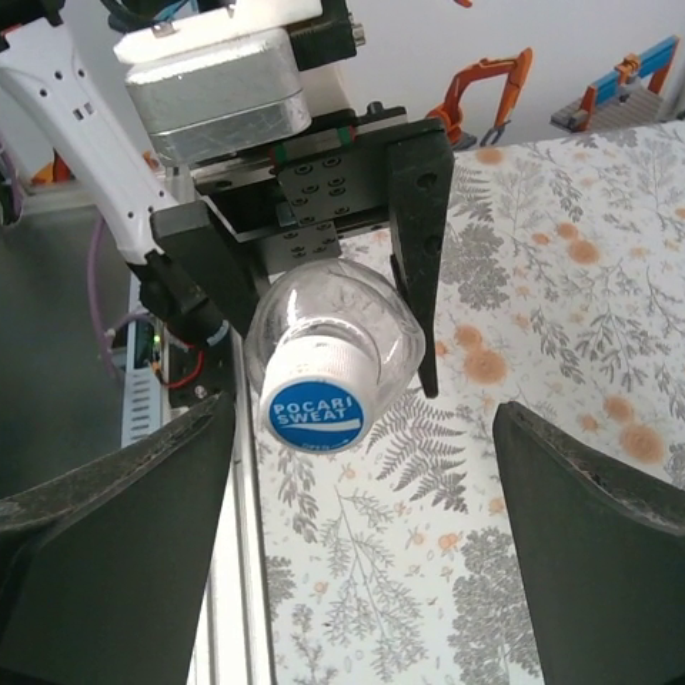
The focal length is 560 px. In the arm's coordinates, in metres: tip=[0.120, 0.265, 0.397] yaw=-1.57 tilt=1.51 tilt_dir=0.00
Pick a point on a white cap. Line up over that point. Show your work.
White cap: at (314, 407)
Where the gripper would land: (363, 412)
Gap right in the image ≈ -0.012 m
Gap up in the image ≈ -0.003 m
Image right, in the arm's axes = (cos(yaw), sin(yaw)) = (cos(-1.57), sin(-1.57)) = (0.001, -1.000)
Image up, in the arm's axes = (-sin(yaw), cos(yaw)) = (1.000, 0.001)
Move = gap right × image right + gap up × image up = -0.012 × (0.001, -1.000) + (-0.003) × (1.000, 0.001) = (-0.003, 0.012) m
Goal = tip + move = (0.120, 0.265) + (-0.003, 0.012) = (0.117, 0.277) m
Length of the move = √((-0.003)² + 0.012²) = 0.012 m
Lined up before moving (within 0.02 m)? 0.012 < 0.02, so yes
